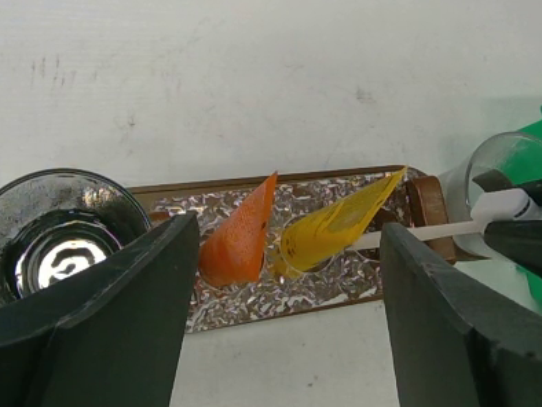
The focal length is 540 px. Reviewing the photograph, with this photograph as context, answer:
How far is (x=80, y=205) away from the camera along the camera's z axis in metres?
0.289

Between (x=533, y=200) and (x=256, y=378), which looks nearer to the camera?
(x=533, y=200)

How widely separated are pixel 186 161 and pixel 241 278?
0.653ft

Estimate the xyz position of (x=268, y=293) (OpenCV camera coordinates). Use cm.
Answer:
(-0.1, 5.1, 31.3)

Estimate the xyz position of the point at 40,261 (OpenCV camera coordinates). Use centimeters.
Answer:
(-12.7, 3.2, 30.9)

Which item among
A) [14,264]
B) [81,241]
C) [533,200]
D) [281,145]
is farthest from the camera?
[281,145]

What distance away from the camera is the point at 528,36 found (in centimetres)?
52.1

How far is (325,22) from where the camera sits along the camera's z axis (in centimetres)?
46.2

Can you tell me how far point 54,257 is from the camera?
31.7 cm

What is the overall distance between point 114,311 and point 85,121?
33.0cm

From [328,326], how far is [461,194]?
0.155 m

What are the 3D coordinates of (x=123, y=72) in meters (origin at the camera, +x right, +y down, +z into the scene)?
(-0.111, -0.099, 0.409)

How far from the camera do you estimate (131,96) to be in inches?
16.04

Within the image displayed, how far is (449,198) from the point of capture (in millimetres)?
337

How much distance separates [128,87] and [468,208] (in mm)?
258

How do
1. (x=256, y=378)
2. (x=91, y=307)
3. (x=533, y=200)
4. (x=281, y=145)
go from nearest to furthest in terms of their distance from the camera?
(x=91, y=307), (x=533, y=200), (x=256, y=378), (x=281, y=145)

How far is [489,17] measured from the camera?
1.679ft

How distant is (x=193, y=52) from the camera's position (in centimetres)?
42.6

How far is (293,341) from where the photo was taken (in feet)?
1.337

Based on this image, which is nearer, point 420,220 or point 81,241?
point 81,241

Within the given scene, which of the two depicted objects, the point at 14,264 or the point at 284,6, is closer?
the point at 14,264

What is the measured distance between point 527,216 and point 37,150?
31.9cm

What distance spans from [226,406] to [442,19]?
386 millimetres
